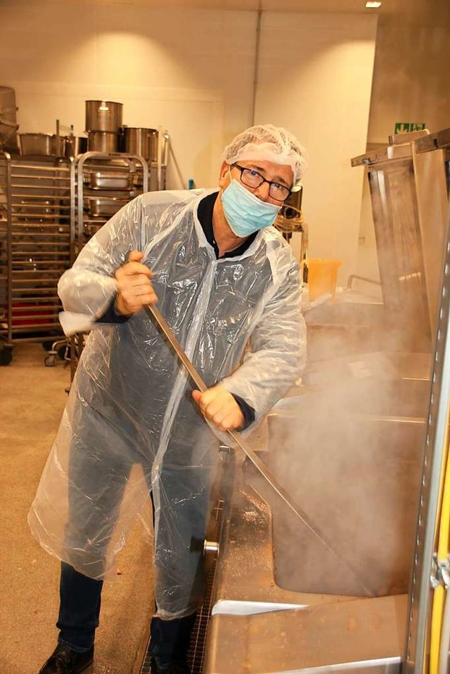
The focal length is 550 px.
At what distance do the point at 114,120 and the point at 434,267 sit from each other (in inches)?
139

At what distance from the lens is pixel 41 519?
1.40 m

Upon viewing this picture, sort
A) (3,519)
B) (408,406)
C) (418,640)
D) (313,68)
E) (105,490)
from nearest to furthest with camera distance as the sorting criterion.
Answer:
(418,640)
(105,490)
(408,406)
(3,519)
(313,68)

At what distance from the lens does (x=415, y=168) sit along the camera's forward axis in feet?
4.56

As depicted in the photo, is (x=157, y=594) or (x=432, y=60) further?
(x=432, y=60)

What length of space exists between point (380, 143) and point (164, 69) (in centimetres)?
208

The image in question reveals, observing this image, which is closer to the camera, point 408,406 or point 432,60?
point 408,406

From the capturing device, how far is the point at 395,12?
4695 millimetres

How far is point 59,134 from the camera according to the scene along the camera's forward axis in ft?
15.3

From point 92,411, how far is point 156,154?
12.2 feet

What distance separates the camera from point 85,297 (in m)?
1.18

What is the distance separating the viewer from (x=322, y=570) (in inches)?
44.5

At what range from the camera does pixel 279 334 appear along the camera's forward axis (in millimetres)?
1264

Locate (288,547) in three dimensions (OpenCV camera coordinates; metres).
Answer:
(0.13, 0.45, 1.16)

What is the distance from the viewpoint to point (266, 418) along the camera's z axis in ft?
4.81

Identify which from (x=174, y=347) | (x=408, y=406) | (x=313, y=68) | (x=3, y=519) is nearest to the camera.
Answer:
(x=174, y=347)

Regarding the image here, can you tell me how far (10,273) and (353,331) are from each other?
2989mm

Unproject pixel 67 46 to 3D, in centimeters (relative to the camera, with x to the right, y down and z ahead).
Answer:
(-138, -253, 477)

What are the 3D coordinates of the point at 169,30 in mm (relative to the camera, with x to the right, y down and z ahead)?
(-480, -2671, 4758)

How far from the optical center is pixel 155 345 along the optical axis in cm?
124

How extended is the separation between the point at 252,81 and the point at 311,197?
1152 millimetres

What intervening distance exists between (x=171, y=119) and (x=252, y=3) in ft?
3.75

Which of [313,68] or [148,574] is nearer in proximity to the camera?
[148,574]
